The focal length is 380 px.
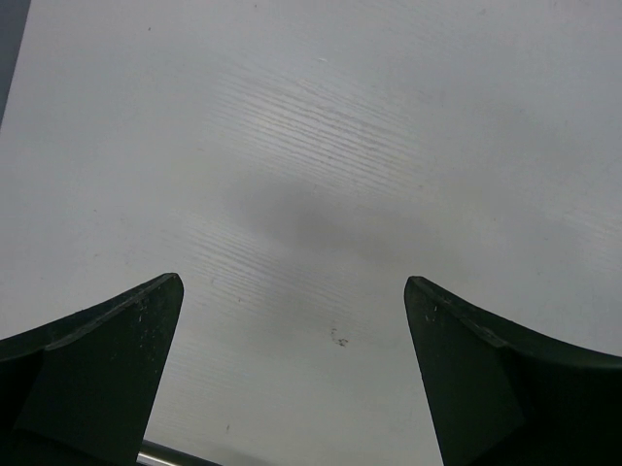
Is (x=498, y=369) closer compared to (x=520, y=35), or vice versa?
(x=498, y=369)

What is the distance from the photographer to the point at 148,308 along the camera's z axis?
0.393 ft

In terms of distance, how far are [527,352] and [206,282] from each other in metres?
0.239

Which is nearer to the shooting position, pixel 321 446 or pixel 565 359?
pixel 565 359

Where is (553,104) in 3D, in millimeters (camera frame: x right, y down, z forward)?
(171, -94, 260)

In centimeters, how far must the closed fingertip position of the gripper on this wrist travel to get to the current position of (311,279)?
13.2

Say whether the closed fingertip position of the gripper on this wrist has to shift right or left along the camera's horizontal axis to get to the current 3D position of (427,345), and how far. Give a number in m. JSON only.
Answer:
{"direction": "right", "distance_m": 0.045}

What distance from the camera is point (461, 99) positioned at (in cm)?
25.9

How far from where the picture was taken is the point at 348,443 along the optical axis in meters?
0.304

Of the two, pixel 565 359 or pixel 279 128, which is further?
pixel 279 128

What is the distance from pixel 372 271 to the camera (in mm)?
279

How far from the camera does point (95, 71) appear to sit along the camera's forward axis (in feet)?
0.840

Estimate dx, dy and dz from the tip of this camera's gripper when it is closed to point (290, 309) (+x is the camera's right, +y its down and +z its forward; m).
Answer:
(-0.007, 0.035, 0.135)

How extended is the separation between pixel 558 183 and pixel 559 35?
3.89 inches

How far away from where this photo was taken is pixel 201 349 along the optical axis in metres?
0.290

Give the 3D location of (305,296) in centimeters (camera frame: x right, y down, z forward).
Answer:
(-0.1, 4.3, 28.3)

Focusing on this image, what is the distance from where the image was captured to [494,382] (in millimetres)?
80

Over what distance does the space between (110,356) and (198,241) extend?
18.3 centimetres

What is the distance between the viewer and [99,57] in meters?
0.255

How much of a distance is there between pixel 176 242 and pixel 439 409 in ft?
0.712

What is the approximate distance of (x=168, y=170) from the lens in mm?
267

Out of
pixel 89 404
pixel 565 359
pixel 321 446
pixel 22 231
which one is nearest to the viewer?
pixel 565 359

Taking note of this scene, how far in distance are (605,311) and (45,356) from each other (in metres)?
0.352

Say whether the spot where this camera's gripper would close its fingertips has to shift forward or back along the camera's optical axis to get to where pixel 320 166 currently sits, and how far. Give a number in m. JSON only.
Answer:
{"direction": "forward", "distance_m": 0.117}

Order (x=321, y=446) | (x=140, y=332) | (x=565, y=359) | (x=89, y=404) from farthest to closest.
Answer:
(x=321, y=446)
(x=140, y=332)
(x=89, y=404)
(x=565, y=359)

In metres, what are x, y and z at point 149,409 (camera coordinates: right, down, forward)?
(-0.051, 0.055, 0.121)

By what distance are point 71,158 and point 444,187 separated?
26.5 centimetres
